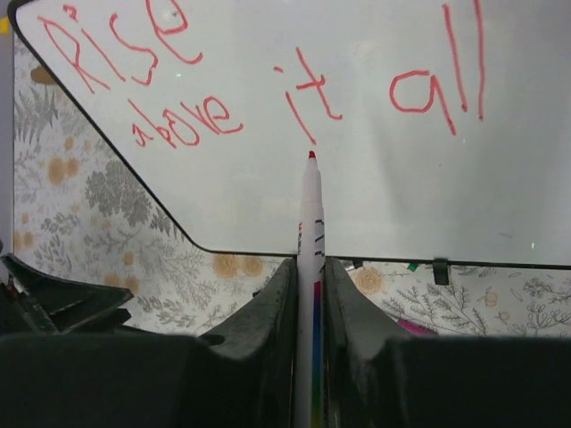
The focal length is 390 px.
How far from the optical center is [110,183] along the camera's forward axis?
0.594m

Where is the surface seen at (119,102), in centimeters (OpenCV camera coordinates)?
(-13.9, -9.4, 33.5)

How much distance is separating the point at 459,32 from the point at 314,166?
0.116 metres

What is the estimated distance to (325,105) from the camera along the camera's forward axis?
0.265 meters

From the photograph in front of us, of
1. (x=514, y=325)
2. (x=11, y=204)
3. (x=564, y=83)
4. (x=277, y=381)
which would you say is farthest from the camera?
(x=11, y=204)

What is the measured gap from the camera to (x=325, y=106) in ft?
0.869

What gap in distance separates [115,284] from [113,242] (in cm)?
6.3

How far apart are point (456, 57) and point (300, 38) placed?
92mm

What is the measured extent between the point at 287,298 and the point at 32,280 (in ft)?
1.281

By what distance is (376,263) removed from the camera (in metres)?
0.403

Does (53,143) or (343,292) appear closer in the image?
(343,292)

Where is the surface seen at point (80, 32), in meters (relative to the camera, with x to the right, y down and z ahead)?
(-0.149, -0.133, 0.293)

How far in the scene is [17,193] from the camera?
0.710 metres

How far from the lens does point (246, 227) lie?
1.348ft

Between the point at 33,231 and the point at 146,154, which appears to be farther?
the point at 33,231

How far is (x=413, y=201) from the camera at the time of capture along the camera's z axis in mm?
304

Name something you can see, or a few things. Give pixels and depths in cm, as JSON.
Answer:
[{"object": "white marker", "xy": [310, 210], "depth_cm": 14.5}, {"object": "whiteboard", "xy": [484, 200], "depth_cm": 27.7}]

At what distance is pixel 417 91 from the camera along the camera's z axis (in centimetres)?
23.3
